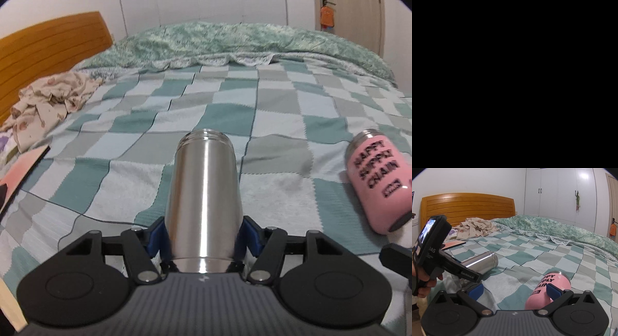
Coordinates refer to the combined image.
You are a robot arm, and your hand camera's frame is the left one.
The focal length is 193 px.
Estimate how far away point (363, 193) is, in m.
0.160
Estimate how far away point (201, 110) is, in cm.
37.8
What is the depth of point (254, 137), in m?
0.292
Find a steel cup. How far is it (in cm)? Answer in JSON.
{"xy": [203, 202], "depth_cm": 12.3}
